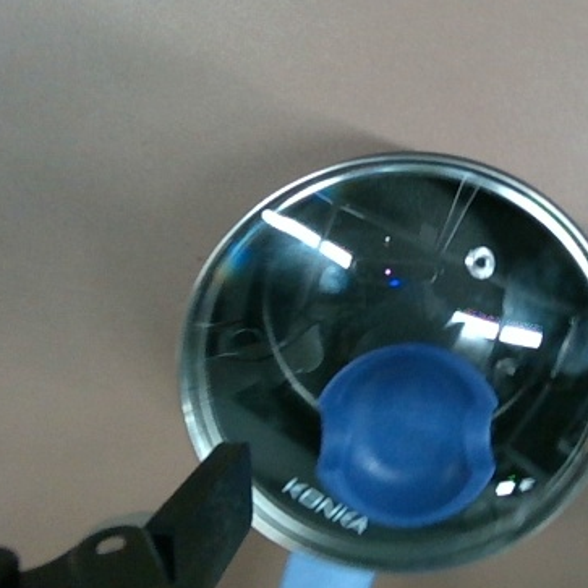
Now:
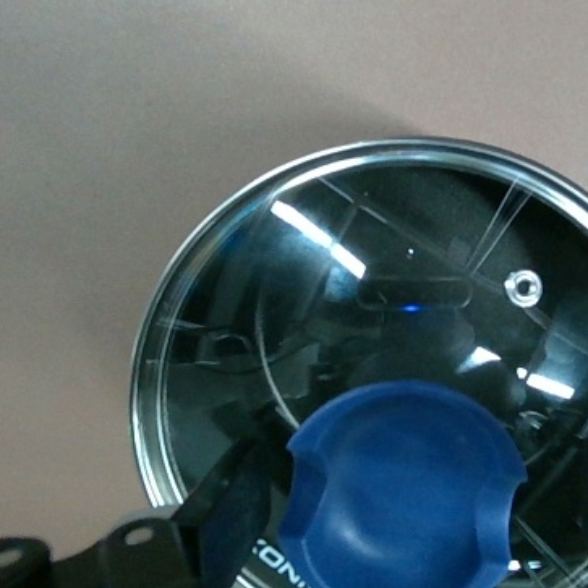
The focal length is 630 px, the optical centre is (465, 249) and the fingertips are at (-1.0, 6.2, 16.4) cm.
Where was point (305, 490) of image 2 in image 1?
[334, 436]
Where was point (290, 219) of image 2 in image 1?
[282, 226]
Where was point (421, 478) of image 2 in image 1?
[419, 417]
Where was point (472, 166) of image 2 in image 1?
[428, 171]
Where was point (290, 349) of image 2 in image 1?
[297, 333]
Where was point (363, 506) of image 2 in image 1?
[379, 442]
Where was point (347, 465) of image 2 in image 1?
[363, 414]
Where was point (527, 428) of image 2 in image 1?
[503, 374]
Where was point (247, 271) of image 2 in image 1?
[250, 275]
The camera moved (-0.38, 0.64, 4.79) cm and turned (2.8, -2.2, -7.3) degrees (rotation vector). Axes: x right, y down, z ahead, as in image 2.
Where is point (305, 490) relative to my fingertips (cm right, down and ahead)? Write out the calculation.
In image 1: (334, 436)
Lens distortion: small
Without the rotation = (334, 436) rotated by (-2.8, 2.2, 7.3) degrees = (332, 451)
Parallax in y = 451 − 490 = -39 px
Pixels from centre = 451 − 249 = 202 px
Depth = (focal length × move down − pixels from centre × move ahead) / parallax = (630 × 0.64 − 202 × 4.79) / (-39) = (403.2 − 967.58) / (-39) = -564.38 / (-39) = 14.5 cm
Right of the camera = (x − centre x) × depth / focal length = (305 − 465) × 14.5 / 630 = -3.7 cm
Down from the camera = (y − centre y) × depth / focal length = (490 − 249) × 14.5 / 630 = 5.5 cm
From the fingertips = (right, down, depth) − fingertips = (-3.7, 5.5, 14.5) − (-1.0, 6.2, 16.4) = (-2.7, -0.7, -1.9) cm
Between the fingers? maybe
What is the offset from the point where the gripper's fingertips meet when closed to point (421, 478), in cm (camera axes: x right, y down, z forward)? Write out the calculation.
In image 1: (419, 417)
Lens distortion: small
Without the rotation = (419, 417) rotated by (-2.8, 2.2, 7.3) degrees = (420, 444)
Parallax in y = 444 − 478 = -34 px
Pixels from centre = 444 − 249 = 195 px
Depth = (focal length × move down − pixels from centre × move ahead) / parallax = (630 × 0.64 − 195 × 4.79) / (-34) = (403.2 − 934.05) / (-34) = -530.85 / (-34) = 15.6 cm
Right of the camera = (x − centre x) × depth / focal length = (421 − 465) × 15.6 / 630 = -1.1 cm
Down from the camera = (y − centre y) × depth / focal length = (478 − 249) × 15.6 / 630 = 5.7 cm
From the fingertips = (right, down, depth) − fingertips = (-1.1, 5.7, 15.6) − (-1.0, 6.2, 16.4) = (-0.1, -0.5, -0.8) cm
Between the fingers? yes
